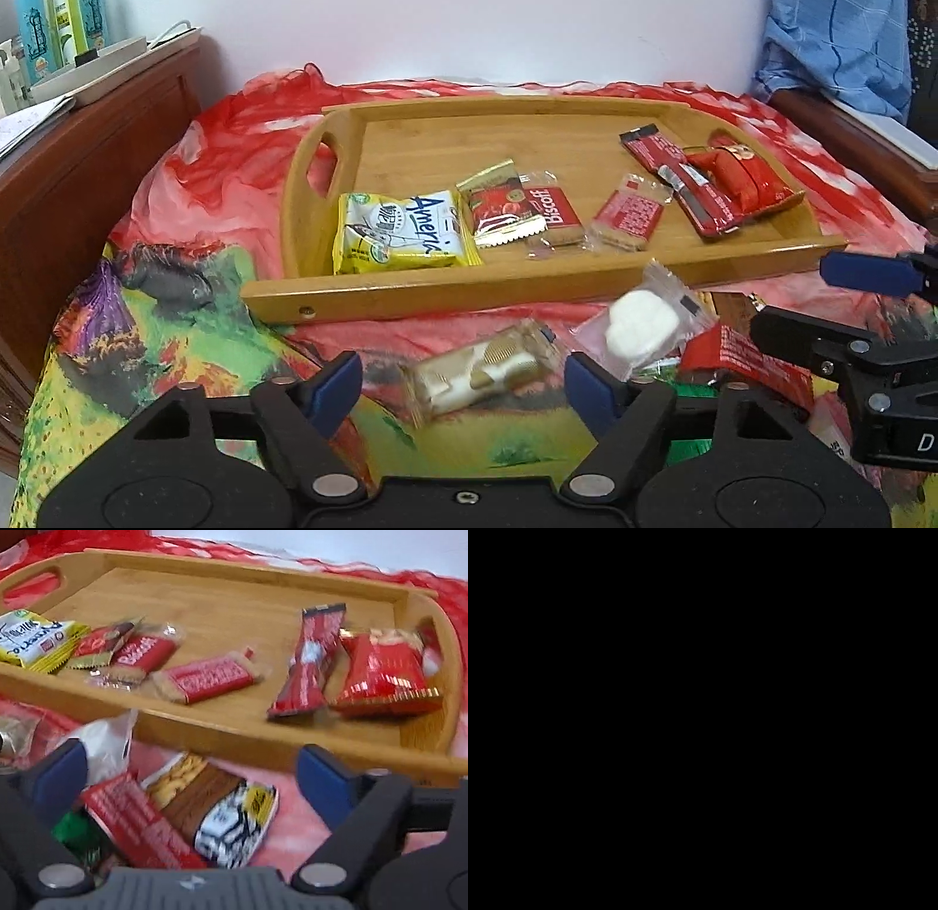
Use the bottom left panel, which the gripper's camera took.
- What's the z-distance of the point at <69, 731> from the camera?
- Approx. 24.2 centimetres
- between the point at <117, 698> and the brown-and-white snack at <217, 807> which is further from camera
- The point at <117, 698>
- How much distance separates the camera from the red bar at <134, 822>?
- Approx. 17.7 centimetres
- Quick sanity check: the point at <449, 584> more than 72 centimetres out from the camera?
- No
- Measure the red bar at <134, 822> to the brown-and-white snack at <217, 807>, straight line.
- Approx. 3.8 centimetres
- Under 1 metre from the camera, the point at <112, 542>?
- Yes
